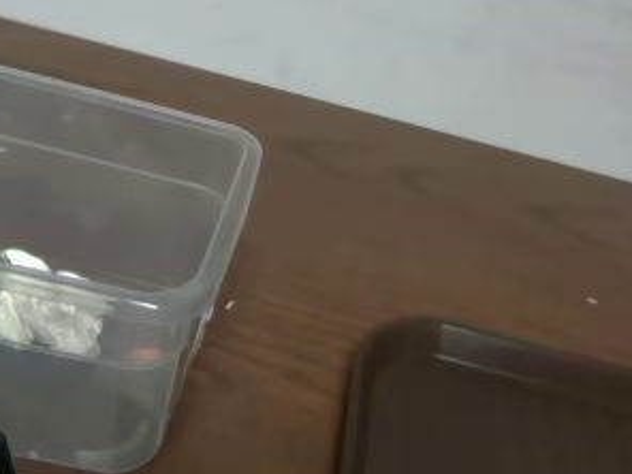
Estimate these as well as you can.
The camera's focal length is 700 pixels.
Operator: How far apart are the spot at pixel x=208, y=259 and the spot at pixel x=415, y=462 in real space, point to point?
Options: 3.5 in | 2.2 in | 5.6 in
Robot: 5.6 in
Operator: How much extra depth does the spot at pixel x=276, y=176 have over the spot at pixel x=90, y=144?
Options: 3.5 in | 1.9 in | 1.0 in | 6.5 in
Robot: 6.5 in
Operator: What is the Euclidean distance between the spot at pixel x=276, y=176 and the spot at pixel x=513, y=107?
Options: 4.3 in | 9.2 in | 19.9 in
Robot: 9.2 in
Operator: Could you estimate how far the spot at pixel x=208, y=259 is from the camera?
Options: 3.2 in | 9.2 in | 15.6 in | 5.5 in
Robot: 9.2 in
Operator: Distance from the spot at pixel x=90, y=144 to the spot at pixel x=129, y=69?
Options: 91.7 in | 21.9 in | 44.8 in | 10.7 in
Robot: 10.7 in
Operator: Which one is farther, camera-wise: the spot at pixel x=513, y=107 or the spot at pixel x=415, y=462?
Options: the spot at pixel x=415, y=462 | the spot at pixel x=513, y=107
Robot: the spot at pixel x=513, y=107
